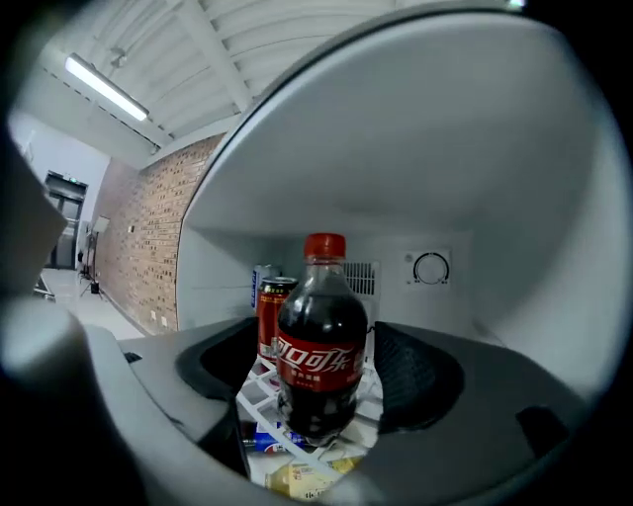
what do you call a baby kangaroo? a joey
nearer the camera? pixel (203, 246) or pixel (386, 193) pixel (386, 193)
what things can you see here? there's a bottle of cola, some cans, a yellowish item under a white wire rack, a round dial, a brick wall and a ceiling light.
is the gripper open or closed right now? it's open, with its two black fingers apart on either side of the space in the middle.
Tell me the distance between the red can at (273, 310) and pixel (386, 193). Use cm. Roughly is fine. 18 cm
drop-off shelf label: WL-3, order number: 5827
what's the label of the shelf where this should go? it should go to the shelf labelled WL-3.
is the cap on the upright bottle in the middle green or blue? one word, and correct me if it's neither red
